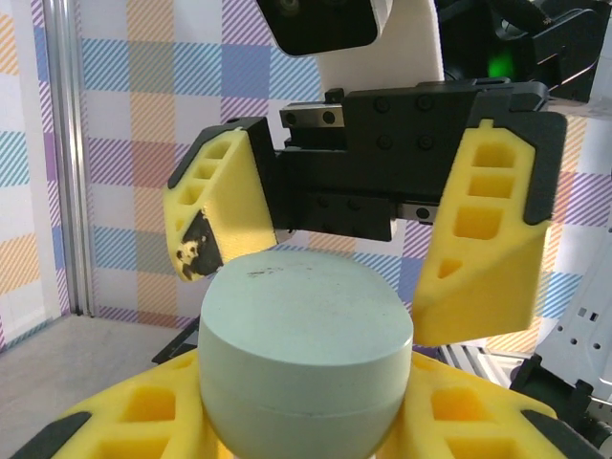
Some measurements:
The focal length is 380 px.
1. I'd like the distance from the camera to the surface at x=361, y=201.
Around 0.169 m
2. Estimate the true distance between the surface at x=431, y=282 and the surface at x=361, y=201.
Around 0.087 m
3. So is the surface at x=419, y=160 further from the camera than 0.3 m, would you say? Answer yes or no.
No
